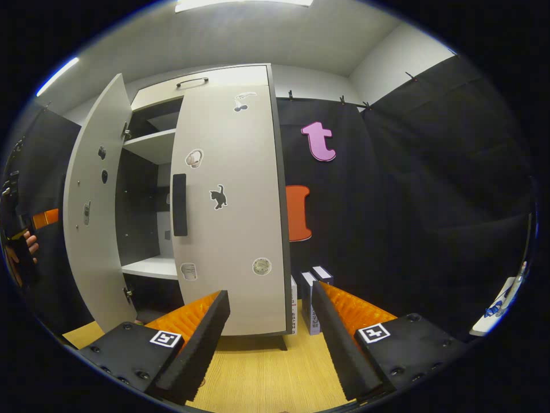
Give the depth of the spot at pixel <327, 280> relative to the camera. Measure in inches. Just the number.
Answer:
22
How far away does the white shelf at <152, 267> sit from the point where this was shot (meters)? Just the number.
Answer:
0.48
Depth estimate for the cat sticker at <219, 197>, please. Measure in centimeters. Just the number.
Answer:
38
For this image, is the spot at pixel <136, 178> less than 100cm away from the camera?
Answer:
yes
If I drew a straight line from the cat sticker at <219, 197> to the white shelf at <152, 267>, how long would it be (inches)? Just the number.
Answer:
15
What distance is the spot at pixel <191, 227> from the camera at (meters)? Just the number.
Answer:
0.37
